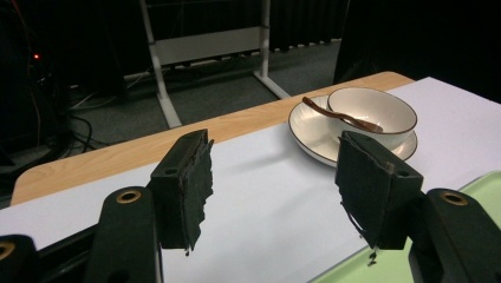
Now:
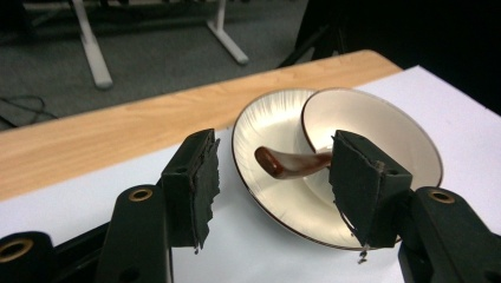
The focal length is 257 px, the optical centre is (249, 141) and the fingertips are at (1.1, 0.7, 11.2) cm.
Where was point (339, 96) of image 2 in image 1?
[353, 92]
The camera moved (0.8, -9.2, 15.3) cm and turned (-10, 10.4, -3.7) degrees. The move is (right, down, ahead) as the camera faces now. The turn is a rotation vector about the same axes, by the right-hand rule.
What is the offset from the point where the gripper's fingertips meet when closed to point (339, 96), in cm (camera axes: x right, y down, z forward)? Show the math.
Same point in image 1: (353, 92)
Lens distortion: small
Without the rotation = (353, 92) rotated by (10, -10.4, 3.7) degrees = (310, 53)
Shift in y = 53 - 96 = -43 px
Pixels from centre = 53 - 141 = -88 px
Depth = (focal length · move down - pixels from centre · move ahead) / shift = (257 · (-9.2) - (-88) · 15.3) / (-43) = (-2364.4 - (-1346.4)) / (-43) = -1018 / (-43) = 23.7 cm
Right of the camera = (x - centre x) · depth / focal length = (339 - 249) · 23.7 / 257 = 8.3 cm
Down from the camera = (y - centre y) · depth / focal length = (96 - 141) · 23.7 / 257 = -4.1 cm
From the fingertips = (right, down, depth) - fingertips = (8.3, -4.1, 23.7) - (1.1, 0.7, 11.2) = (7.2, -4.8, 12.5) cm
Would the fingertips close on that exact spot? no
